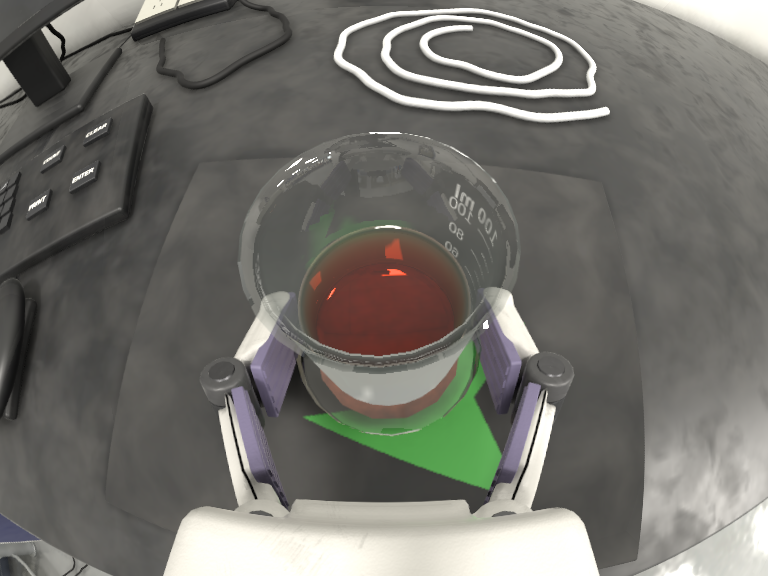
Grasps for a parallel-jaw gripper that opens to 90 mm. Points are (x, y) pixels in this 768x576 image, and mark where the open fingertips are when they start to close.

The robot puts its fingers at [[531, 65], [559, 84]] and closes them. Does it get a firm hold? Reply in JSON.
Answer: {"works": true}

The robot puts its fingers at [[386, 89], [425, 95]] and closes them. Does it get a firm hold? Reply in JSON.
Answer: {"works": false, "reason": "slips"}

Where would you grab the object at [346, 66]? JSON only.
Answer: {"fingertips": [[409, 41], [440, 45]]}

